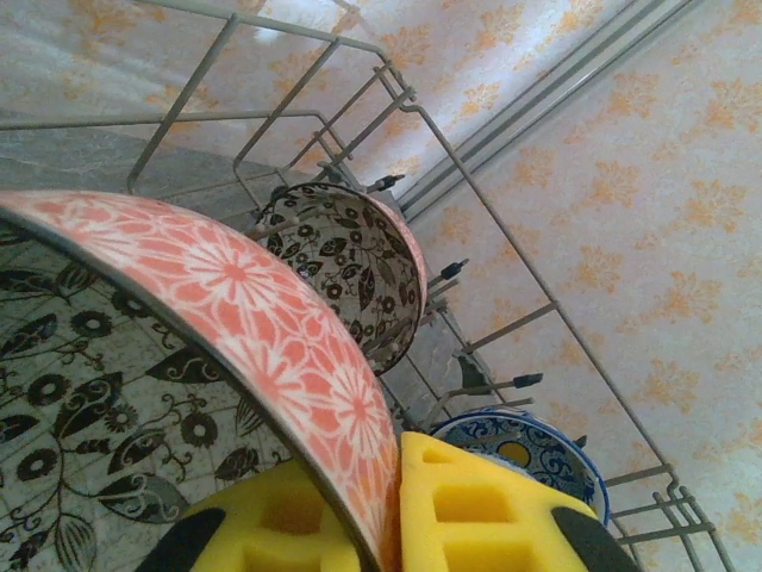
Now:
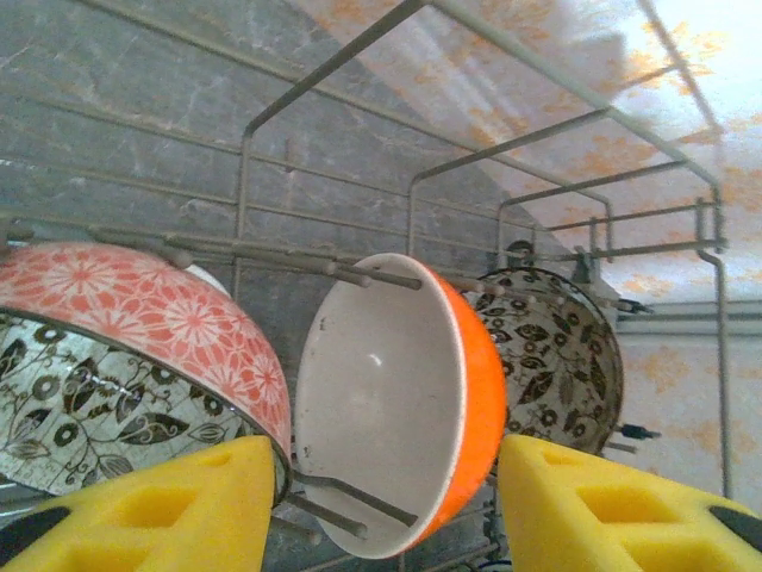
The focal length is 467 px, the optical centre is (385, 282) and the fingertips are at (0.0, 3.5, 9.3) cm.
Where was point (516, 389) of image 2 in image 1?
[352, 300]
